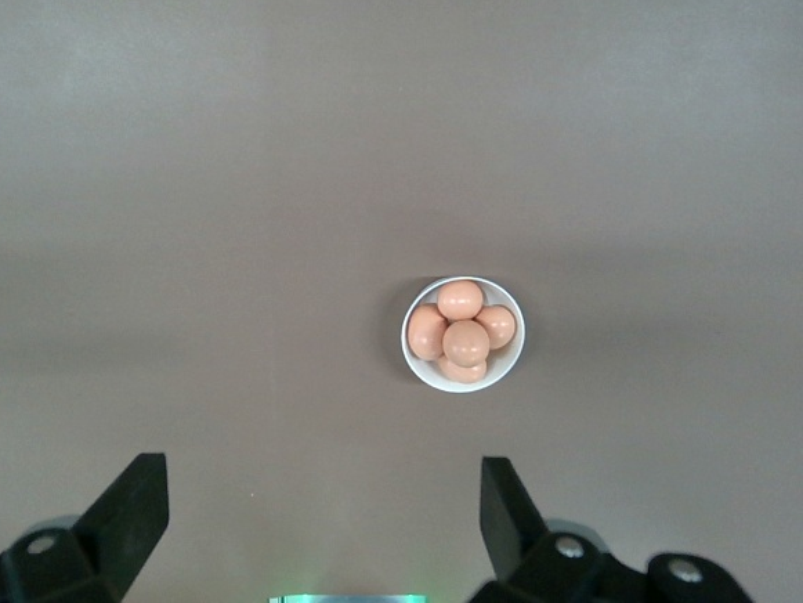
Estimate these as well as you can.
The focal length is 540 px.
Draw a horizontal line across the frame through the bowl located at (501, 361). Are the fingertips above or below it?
Below.

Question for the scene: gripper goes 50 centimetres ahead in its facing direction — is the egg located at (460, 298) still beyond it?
No.

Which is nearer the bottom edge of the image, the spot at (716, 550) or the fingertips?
The spot at (716, 550).

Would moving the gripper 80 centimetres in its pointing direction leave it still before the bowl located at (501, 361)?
No.

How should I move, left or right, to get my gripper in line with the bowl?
Right.

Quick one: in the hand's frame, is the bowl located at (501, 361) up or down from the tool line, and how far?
6.9 centimetres down.

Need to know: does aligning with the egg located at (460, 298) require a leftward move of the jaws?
No.

